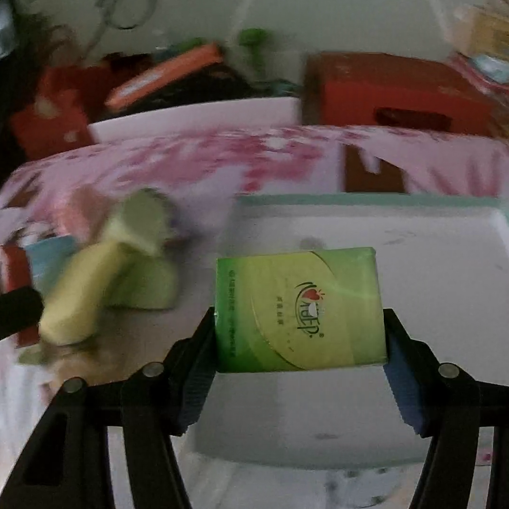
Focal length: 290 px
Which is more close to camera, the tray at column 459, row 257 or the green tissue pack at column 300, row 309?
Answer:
Going with the green tissue pack.
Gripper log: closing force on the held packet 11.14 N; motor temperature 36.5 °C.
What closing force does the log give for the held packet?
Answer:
11.14 N
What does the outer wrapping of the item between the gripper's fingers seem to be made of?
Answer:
It seems to be made of thin, printed plastic film.
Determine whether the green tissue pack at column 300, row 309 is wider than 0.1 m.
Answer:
No.
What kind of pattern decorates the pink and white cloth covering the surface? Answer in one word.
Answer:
Floral
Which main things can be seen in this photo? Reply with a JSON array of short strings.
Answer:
["green packet", "black gripper fingers", "white tray", "pile of colourful soft-looking items", "patterned cloth", "red box"]
